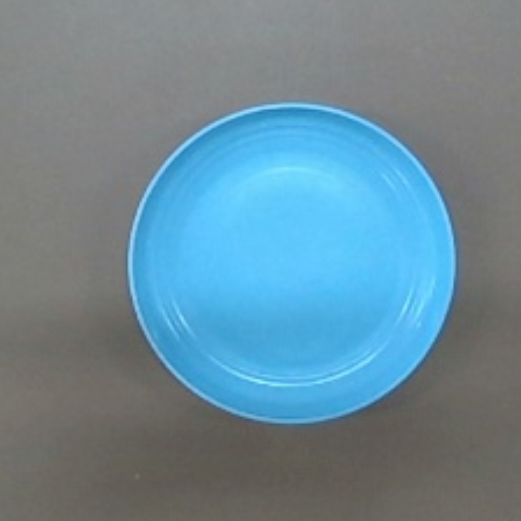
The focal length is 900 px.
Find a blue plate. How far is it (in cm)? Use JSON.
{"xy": [294, 266], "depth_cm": 56.5}
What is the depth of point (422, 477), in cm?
59.5
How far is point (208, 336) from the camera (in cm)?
56.9
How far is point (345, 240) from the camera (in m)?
0.56
